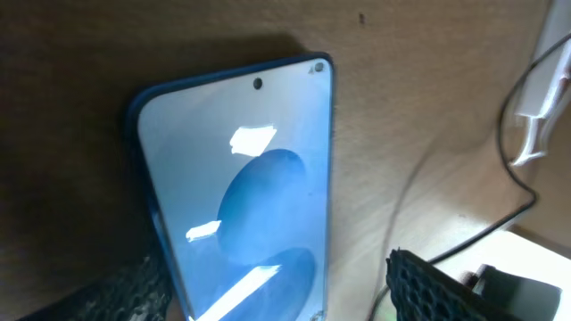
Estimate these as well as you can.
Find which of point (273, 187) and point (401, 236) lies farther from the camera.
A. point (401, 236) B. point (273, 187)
A

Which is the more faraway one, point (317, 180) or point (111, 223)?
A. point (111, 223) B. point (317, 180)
B

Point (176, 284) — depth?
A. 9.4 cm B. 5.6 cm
A

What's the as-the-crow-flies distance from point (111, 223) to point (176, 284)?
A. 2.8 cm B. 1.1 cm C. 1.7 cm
A

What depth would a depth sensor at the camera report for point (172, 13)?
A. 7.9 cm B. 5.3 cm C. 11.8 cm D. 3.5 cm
A

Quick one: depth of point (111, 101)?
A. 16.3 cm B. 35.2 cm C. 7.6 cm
C

